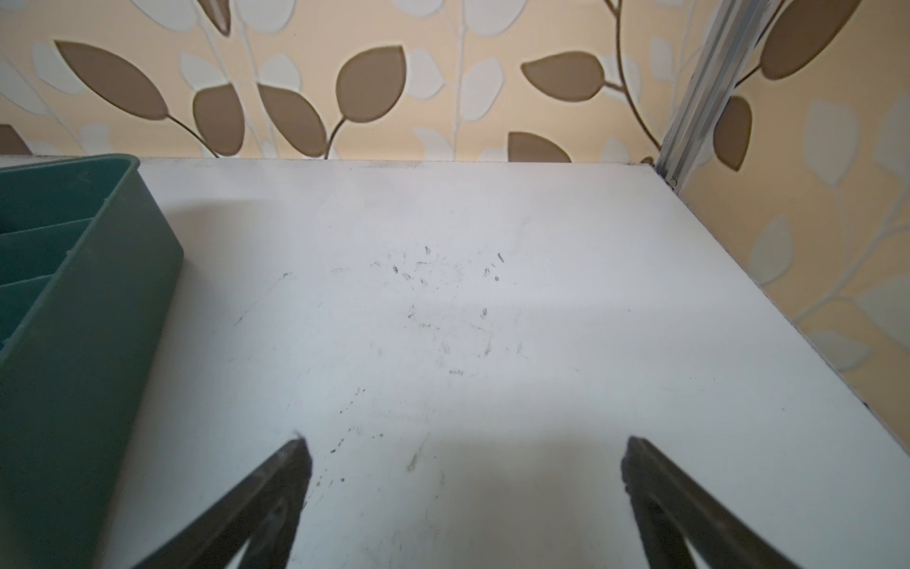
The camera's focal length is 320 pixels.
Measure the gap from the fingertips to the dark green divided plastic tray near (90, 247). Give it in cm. approx 23.4 centimeters
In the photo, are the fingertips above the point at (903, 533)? yes
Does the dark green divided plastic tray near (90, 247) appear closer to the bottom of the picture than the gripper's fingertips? no
